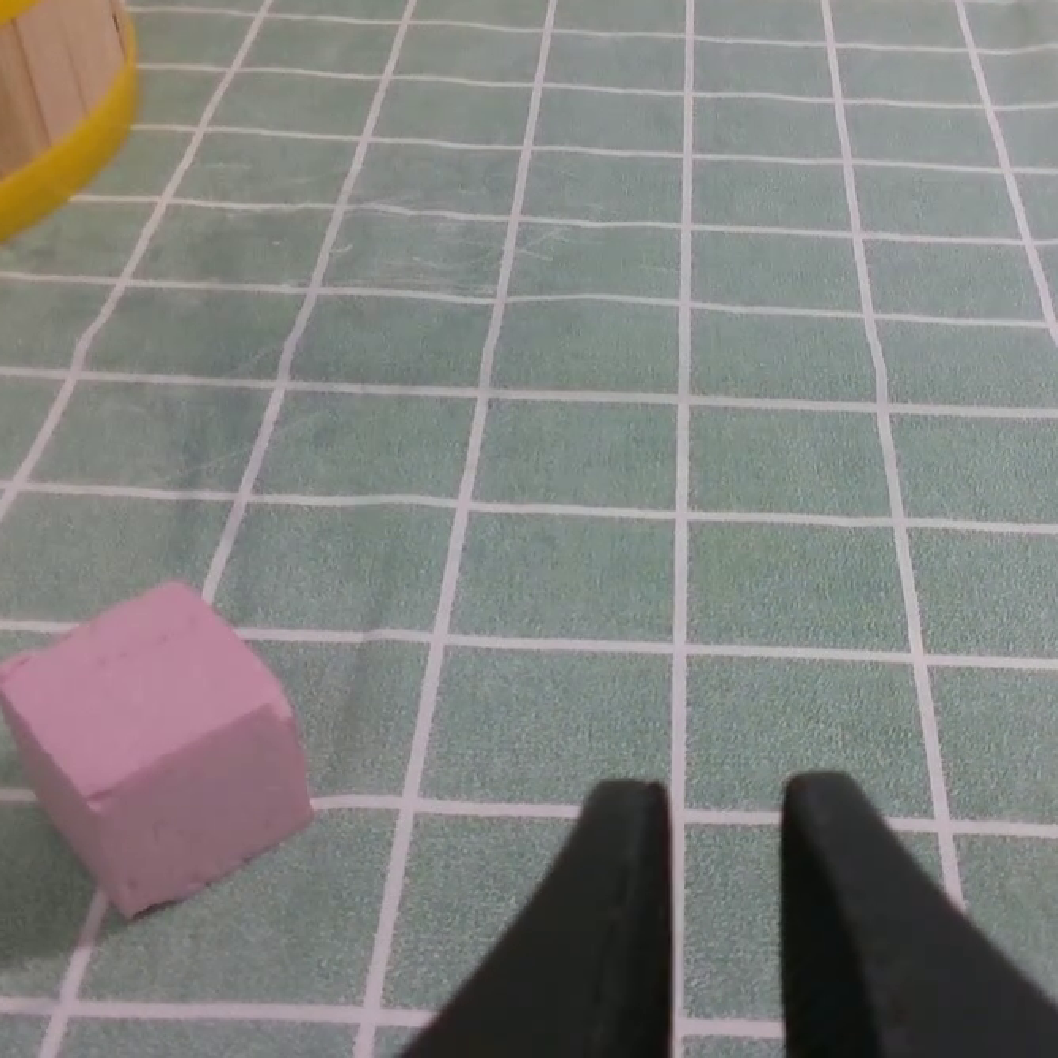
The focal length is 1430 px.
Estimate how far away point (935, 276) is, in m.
0.391
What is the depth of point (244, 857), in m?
0.246
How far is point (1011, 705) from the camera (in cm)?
28.0
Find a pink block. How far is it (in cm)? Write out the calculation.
Pixel: (154, 745)
Edges: (97, 616), (226, 874)
Size in the image = sqrt((226 - 97)^2 + (874 - 616)^2) = 288 px
Actual size: about 4.8 cm
Depth = focal length * actual size / size in the image = 1430 * 4.8 / 288 = 23.8 cm
